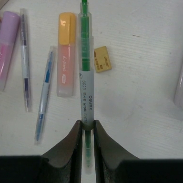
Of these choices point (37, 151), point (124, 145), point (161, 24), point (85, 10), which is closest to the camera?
point (85, 10)

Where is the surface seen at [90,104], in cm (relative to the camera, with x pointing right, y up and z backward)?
(-0.1, -0.9, -13.0)

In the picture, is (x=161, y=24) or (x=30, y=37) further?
(x=30, y=37)

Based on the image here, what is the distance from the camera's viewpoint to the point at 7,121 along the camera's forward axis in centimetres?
29.9

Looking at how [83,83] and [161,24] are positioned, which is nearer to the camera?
[83,83]

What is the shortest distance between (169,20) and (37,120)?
23.7cm

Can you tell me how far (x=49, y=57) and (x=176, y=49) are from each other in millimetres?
177

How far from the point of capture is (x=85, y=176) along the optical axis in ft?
0.942

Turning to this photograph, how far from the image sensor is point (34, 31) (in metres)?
0.279

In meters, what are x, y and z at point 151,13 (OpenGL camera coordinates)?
(0.081, 0.105, -0.253)

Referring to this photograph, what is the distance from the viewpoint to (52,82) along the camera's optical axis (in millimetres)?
283

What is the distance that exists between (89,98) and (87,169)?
19.7 centimetres

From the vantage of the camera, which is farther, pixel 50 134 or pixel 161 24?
pixel 50 134

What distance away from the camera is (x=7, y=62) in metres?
0.278

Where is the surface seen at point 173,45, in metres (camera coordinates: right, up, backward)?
(0.110, 0.061, -0.253)

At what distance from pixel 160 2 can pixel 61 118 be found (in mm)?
213

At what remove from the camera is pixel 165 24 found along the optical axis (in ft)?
0.828

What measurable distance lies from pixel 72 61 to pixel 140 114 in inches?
4.84

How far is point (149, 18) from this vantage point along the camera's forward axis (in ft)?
0.836

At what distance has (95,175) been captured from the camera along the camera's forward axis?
0.285m

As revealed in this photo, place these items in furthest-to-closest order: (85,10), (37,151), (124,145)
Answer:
(37,151), (124,145), (85,10)

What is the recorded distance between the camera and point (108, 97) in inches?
10.70

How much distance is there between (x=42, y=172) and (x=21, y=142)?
29.4 cm
